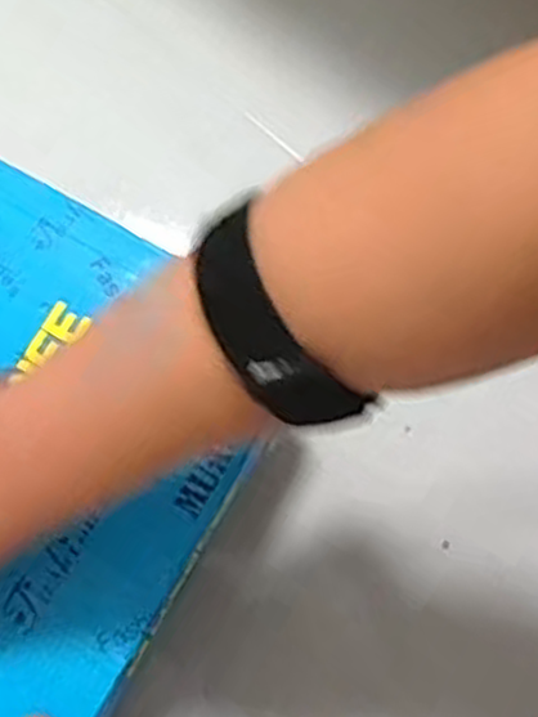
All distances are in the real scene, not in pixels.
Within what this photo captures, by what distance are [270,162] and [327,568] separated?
0.790 ft

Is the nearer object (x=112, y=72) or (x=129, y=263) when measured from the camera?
(x=129, y=263)

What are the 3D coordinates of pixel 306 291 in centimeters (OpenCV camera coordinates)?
(1.0, -1.8, 25.5)

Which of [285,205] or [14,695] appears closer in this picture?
[285,205]

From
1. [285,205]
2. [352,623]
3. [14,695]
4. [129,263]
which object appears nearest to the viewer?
[285,205]

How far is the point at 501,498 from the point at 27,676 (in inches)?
10.52

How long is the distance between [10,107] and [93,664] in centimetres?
37.4

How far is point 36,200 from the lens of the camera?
0.440m

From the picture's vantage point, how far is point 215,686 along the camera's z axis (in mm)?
484

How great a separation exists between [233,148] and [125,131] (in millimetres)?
74

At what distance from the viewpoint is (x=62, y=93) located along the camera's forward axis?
1.969ft

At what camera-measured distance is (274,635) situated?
0.494 m

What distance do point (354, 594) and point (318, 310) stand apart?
0.284 meters

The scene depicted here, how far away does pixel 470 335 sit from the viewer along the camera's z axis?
0.258 m

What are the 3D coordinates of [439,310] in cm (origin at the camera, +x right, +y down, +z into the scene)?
(4.3, -1.3, 24.9)

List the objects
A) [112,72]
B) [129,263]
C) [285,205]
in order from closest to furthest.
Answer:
[285,205], [129,263], [112,72]

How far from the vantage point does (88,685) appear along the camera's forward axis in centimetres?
38.7

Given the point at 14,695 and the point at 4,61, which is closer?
the point at 14,695

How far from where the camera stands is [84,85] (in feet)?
1.968

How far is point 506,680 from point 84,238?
309 mm

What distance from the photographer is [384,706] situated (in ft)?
1.630

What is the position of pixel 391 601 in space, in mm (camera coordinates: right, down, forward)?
(62, 124, 506)

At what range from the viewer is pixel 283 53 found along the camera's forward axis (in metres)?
0.579
